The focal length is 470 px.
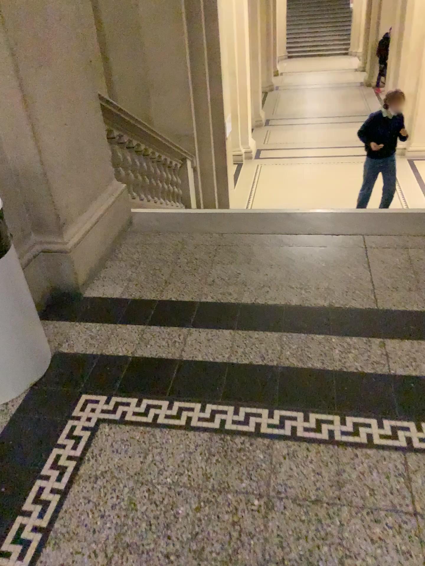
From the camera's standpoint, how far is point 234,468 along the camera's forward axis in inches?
57.0

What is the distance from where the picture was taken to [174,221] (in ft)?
9.86

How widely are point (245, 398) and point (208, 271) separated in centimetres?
88

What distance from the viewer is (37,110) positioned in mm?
1981

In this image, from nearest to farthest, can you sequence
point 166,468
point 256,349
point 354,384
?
point 166,468 < point 354,384 < point 256,349

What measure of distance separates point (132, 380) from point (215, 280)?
733 millimetres

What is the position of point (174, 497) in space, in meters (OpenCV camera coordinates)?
(-0.11, 0.65, 1.38)

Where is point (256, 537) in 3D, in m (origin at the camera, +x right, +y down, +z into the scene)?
(0.12, 0.71, 1.27)

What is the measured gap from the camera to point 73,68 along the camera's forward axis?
2264mm

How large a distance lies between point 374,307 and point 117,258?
138 centimetres

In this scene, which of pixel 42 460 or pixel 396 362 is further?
pixel 396 362

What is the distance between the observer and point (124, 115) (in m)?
3.79

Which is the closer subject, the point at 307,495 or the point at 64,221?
the point at 307,495

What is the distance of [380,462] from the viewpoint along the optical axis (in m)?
1.43

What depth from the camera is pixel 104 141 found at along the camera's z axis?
2658 mm

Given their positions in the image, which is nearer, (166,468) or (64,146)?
(166,468)

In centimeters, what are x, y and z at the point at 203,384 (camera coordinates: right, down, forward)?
(-3, 41, 177)

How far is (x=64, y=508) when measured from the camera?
1382 mm

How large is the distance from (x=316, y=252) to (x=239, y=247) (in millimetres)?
425

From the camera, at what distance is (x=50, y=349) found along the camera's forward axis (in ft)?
6.59

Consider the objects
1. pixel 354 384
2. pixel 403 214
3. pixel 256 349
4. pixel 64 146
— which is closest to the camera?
pixel 354 384

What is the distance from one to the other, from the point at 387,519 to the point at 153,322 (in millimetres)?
1190

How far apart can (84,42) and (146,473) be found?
2101 millimetres
